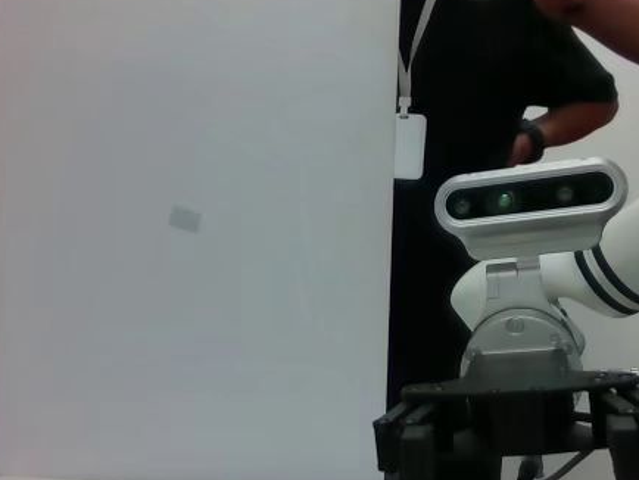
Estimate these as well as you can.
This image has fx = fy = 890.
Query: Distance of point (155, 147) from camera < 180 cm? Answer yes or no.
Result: yes
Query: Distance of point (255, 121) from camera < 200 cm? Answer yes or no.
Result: yes
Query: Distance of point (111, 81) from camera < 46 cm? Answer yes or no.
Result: no
